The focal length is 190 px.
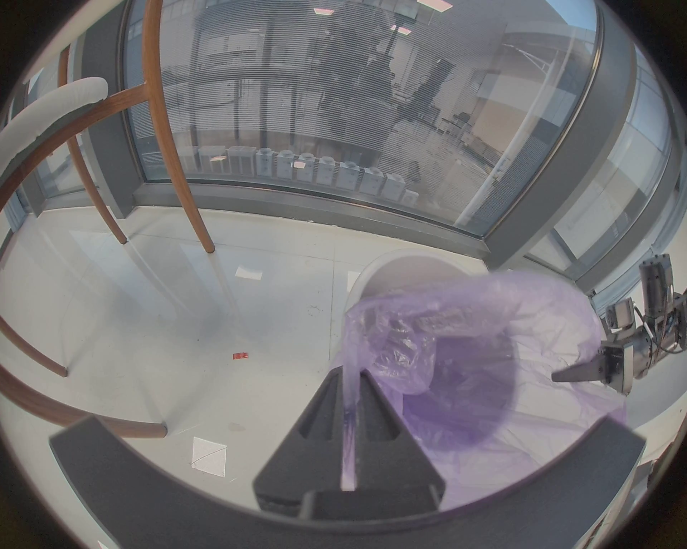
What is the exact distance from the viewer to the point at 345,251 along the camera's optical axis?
52.1 cm

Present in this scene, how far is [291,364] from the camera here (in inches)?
12.83

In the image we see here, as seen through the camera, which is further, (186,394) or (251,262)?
(251,262)

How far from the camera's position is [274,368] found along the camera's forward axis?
1.032 ft

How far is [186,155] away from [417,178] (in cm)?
73.8

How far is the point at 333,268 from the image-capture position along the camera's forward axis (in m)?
0.48

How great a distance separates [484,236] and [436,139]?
0.47 m

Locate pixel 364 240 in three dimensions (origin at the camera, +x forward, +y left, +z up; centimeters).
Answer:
(56.8, -6.6, 10.6)

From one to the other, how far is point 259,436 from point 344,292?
1.131 feet

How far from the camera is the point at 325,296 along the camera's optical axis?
0.43m

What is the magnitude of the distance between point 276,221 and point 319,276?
0.23 m

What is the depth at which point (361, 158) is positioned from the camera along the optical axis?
0.48m

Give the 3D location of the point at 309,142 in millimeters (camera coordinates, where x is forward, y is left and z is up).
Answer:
(446, 92, 365)

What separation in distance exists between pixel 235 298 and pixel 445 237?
2.212ft

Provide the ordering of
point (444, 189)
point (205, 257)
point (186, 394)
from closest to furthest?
point (186, 394) < point (205, 257) < point (444, 189)

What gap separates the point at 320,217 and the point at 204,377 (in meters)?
0.49

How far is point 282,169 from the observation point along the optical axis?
504mm

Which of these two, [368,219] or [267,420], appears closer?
[267,420]

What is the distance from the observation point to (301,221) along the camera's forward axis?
21.85 inches

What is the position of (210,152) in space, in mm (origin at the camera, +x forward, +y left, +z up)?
(427, 399, 372)

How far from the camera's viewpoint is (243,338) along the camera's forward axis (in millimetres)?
330

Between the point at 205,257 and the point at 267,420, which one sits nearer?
the point at 267,420

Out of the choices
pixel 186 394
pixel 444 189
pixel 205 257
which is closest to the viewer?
pixel 186 394
